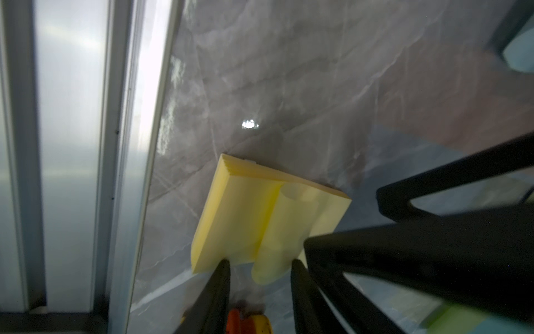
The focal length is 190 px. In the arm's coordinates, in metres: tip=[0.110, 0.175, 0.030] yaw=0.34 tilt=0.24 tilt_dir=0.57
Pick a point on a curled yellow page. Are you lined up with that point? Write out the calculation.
Curled yellow page: at (286, 231)
Going straight down, the gripper lands at: (260, 259)
Error right in the image ≈ 0.013 m
Error up in the image ≈ 0.018 m
Image right, in the arm's axes = (cos(yaw), sin(yaw)) = (cos(0.34), sin(0.34)) = (0.943, 0.333)
Image up, in the arm's axes = (-sin(yaw), cos(yaw)) = (-0.333, 0.943)
Move = error right · image right + error up · image up = 0.013 · (0.943, 0.333) + 0.018 · (-0.333, 0.943) = (0.006, 0.021) m
Goal = tip + move = (0.110, 0.175) + (0.006, 0.021) = (0.116, 0.196) m
Distance to move = √(0.006² + 0.021²) = 0.022 m
Lined up (within 0.02 m)? 0.022 ≥ 0.02, so no
